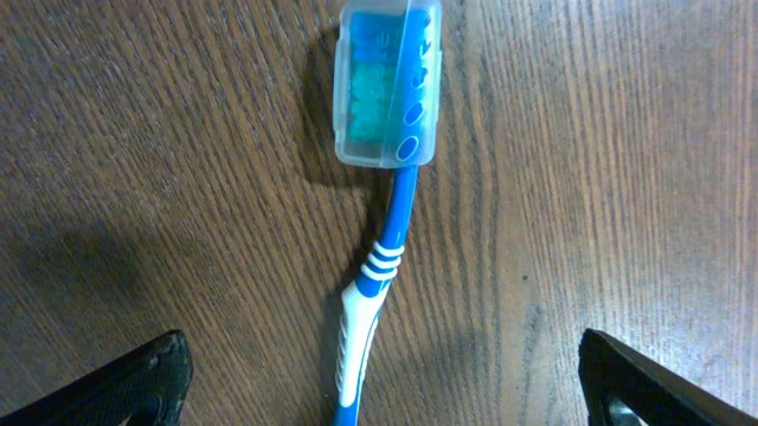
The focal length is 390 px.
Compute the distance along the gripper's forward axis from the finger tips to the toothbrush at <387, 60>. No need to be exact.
2 cm along the approach axis.
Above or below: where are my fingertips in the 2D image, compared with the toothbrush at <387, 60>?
The fingertips appear below the toothbrush at <387, 60> in the 2D image.
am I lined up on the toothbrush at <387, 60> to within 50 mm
Nope.
